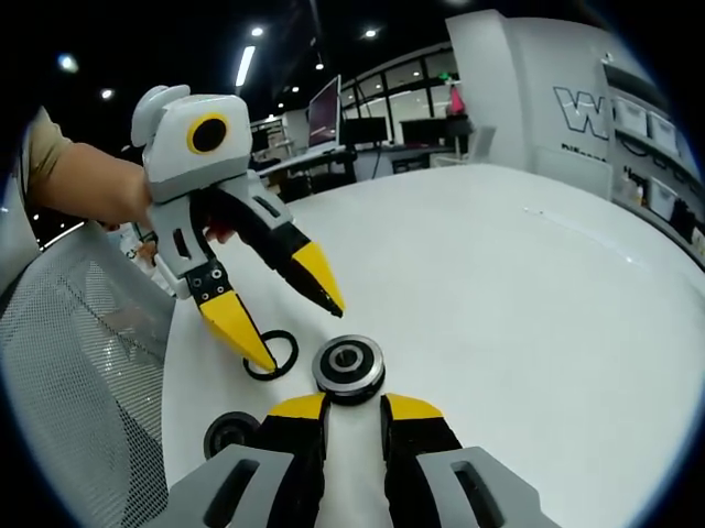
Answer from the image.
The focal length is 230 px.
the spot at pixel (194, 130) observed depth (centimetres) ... 8.8
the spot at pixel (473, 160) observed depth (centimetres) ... 162.5
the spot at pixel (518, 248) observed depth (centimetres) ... 23.5
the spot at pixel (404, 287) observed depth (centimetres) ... 20.7
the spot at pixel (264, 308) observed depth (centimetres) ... 21.0
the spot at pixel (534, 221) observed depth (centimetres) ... 29.6
